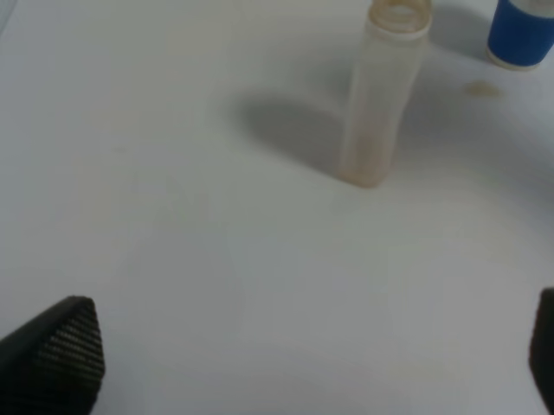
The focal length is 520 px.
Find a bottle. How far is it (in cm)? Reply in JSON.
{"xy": [395, 41], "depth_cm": 34.2}
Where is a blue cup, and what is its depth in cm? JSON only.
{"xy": [522, 30], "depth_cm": 51.0}
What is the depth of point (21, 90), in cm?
49.5
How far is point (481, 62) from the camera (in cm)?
56.6
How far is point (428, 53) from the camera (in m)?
0.572
